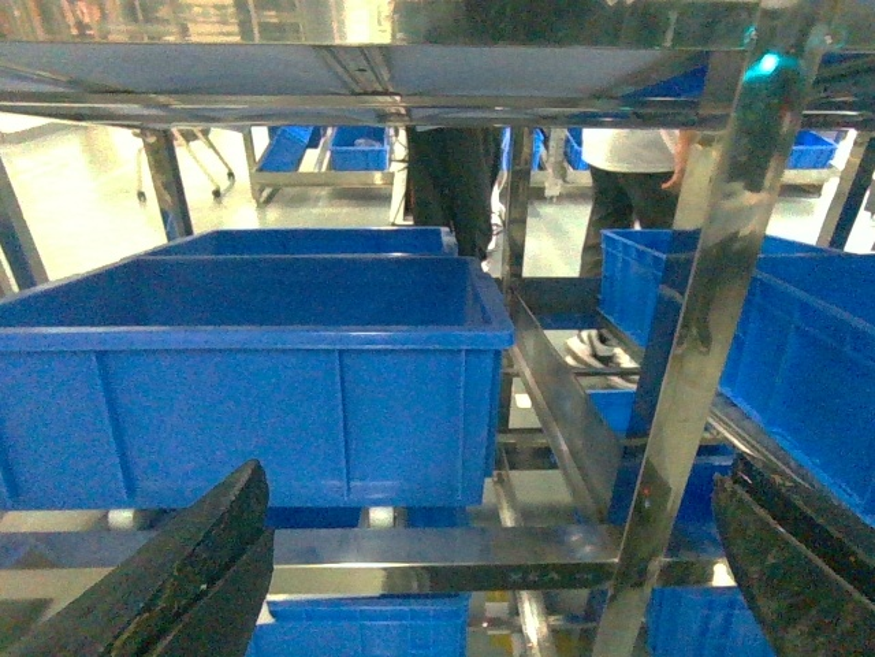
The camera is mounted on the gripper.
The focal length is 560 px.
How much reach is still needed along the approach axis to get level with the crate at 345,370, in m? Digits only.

0.294

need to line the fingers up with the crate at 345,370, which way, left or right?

left

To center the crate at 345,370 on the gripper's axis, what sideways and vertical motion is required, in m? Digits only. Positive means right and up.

(-0.091, -0.173)

